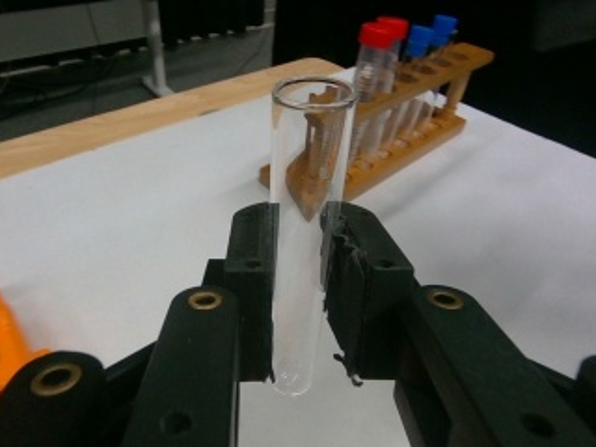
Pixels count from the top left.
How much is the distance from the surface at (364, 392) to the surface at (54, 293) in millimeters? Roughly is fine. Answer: 193 mm
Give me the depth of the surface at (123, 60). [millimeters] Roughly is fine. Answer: 1988 mm
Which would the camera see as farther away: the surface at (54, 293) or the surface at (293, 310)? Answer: The surface at (54, 293)
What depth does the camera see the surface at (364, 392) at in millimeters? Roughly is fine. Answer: 221 mm
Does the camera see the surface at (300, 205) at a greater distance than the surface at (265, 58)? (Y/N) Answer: N
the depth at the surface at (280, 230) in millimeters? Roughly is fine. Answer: 82 mm
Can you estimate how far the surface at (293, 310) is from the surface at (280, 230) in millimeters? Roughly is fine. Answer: 22 mm
